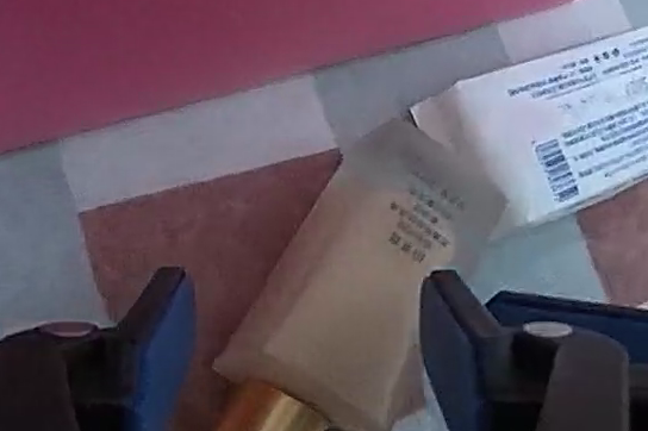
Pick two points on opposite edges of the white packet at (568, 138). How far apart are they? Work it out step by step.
Physical span ≈ 4.0 cm
Edge pixels: (535, 59), (595, 201)
Span in the image = √((595 − 535)² + (201 − 59)²) = 154 px
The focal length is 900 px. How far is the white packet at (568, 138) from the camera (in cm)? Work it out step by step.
Distance = focal length × physical span / span in the image = 900 × 4.0 / 154 = 23.4 cm
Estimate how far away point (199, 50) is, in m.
0.175
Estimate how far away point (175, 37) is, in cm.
16.2
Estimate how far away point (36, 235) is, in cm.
18.6
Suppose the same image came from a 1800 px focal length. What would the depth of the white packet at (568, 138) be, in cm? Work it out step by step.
Distance = focal length × physical span / span in the image = 1800 × 4.0 / 154 = 46.8 cm
